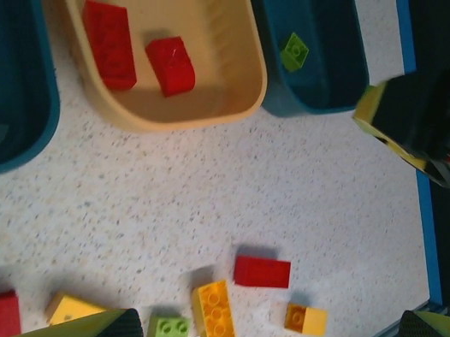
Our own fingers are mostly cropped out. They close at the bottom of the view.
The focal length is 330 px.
To bring the tool in line with the short green brick at (167,334), nudge it left.
Seen from the gripper's frame, the fingertips reach the orange container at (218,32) by moving 2.2 inches left, 3.0 inches up and 12.8 inches forward.
As shown by the wrist cam, the gripper reaches the short green brick at (167,334) in aim by moving down.
The distance separating the small yellow lego at (64,308) from the fingertips is 8.2 inches.
Depth-wise, along the approach, the short green brick at (167,334) lies in front of the fingers by 5.5 inches.
